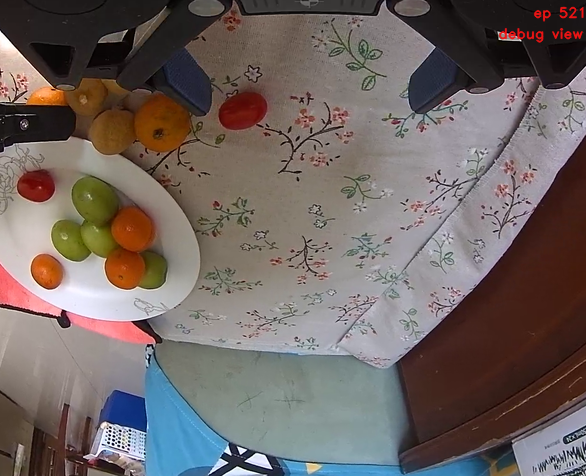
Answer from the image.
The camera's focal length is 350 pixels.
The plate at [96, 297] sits 0.30m from the camera.
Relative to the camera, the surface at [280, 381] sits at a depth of 0.41m.
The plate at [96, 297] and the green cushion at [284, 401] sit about 0.24m from each other.
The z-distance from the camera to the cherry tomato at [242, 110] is 0.18m.
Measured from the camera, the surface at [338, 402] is 0.40m away.
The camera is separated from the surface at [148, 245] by 0.23m.
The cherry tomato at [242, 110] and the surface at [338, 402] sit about 0.36m from each other.
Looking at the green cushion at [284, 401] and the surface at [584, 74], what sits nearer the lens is the surface at [584, 74].
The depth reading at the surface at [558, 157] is 0.18m.
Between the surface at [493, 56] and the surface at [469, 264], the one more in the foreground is the surface at [493, 56].
